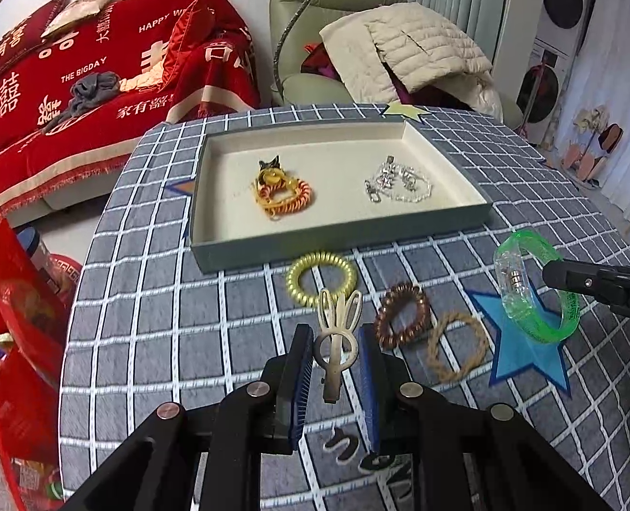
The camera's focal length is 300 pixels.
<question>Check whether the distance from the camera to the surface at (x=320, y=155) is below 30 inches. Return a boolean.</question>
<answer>True</answer>
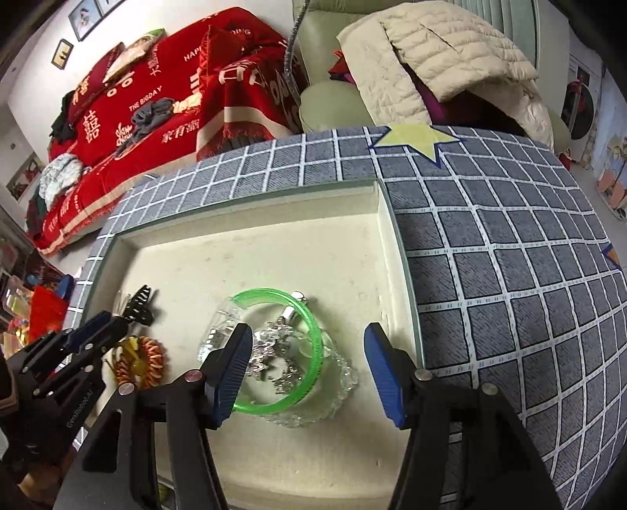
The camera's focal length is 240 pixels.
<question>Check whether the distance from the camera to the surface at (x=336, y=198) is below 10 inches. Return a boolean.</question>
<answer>True</answer>
